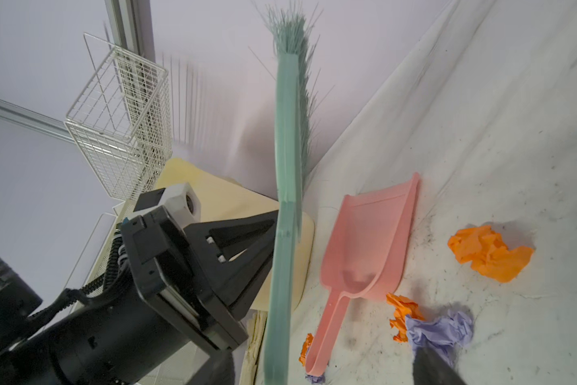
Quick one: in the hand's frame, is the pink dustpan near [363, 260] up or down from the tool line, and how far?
4.5 inches down

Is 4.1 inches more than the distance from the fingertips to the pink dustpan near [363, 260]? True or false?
false

